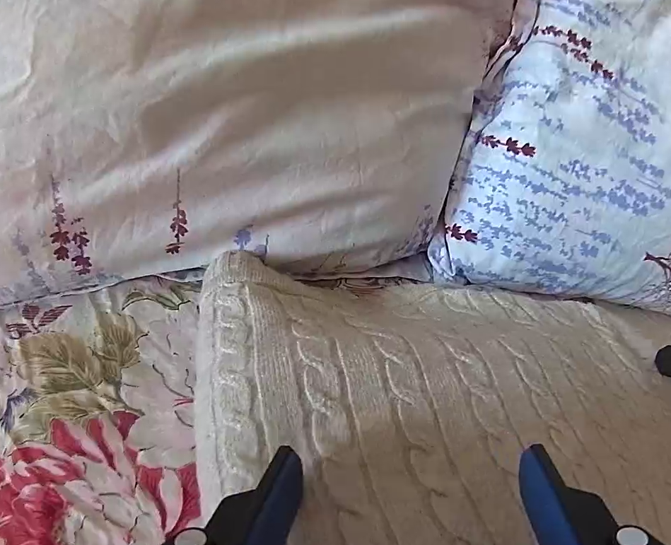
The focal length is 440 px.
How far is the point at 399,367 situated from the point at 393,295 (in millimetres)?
92

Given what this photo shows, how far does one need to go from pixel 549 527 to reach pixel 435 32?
0.231m

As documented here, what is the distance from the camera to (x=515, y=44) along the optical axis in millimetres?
242

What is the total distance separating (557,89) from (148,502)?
313 millimetres

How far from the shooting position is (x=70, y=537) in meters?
0.124

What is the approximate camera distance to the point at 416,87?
221 millimetres

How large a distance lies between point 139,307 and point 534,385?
20.3 cm

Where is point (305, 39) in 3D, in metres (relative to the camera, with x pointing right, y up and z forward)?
(-0.017, 0.104, 0.174)

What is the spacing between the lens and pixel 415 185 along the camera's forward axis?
0.248m

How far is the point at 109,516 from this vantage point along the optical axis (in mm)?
136

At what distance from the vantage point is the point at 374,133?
22.0 cm

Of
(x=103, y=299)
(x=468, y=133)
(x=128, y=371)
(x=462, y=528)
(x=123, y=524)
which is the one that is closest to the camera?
(x=462, y=528)

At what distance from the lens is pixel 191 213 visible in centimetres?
20.2

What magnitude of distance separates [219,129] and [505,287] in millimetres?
207

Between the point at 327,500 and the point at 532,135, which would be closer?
the point at 327,500

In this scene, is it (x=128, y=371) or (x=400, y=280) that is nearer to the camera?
(x=128, y=371)

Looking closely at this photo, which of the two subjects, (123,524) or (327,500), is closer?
(327,500)

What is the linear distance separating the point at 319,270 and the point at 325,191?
52mm

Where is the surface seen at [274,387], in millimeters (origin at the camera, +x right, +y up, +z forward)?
(-21, -37, 139)

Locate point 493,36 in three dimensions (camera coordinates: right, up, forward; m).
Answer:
(0.091, 0.156, 0.236)

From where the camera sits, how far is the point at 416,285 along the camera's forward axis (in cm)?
25.4

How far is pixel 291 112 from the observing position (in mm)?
193

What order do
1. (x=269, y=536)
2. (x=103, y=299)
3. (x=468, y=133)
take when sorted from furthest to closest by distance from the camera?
(x=468, y=133)
(x=103, y=299)
(x=269, y=536)
